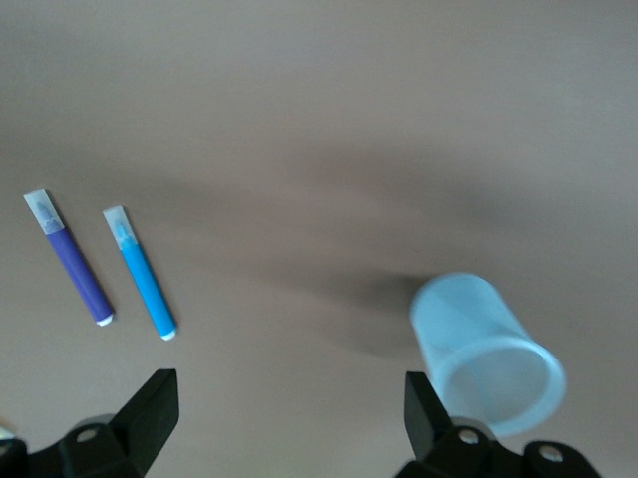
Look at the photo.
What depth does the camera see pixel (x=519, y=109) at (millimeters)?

I'd estimate 284 millimeters.

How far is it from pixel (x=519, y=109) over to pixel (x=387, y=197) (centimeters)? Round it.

~12 centimeters

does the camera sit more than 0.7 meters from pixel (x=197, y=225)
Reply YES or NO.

NO

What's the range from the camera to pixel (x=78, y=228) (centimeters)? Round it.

The depth is 33 centimeters.

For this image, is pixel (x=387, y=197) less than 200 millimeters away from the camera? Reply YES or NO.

NO

